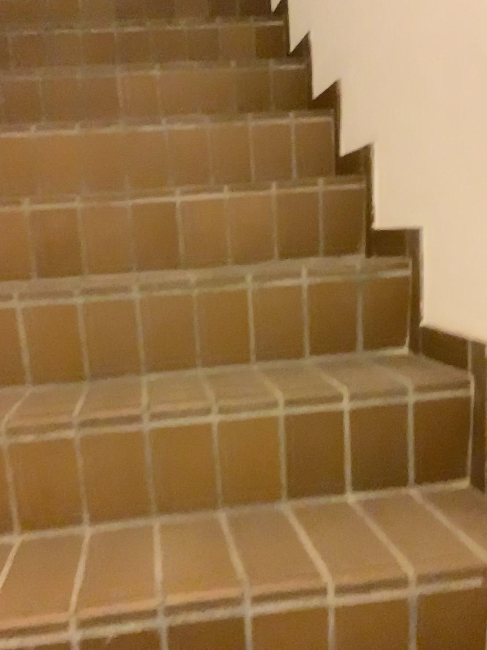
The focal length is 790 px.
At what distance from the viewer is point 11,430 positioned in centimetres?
119

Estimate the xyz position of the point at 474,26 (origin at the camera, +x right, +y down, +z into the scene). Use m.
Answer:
(0.36, -0.47, 1.24)

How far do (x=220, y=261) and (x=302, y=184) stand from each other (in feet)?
0.93

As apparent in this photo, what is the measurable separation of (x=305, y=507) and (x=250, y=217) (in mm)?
744

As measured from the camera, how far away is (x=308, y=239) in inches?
68.5

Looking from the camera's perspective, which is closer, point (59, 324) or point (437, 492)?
point (437, 492)

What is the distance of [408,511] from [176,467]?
365mm

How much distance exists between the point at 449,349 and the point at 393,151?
479 mm

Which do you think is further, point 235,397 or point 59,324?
point 59,324

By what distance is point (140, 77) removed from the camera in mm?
2275

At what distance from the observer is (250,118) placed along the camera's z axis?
2070 mm

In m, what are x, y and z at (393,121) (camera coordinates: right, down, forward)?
(0.31, -0.42, 1.64)

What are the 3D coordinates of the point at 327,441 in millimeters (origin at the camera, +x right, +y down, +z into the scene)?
(137, 190, 1268)

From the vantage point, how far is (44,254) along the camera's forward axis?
1.72 m

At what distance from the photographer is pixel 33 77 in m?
2.32

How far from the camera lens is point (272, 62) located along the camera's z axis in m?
2.37

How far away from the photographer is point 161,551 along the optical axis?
1082 millimetres

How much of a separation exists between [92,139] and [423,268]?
0.96 metres

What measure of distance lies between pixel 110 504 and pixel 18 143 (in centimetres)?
116

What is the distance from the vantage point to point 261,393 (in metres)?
1.27
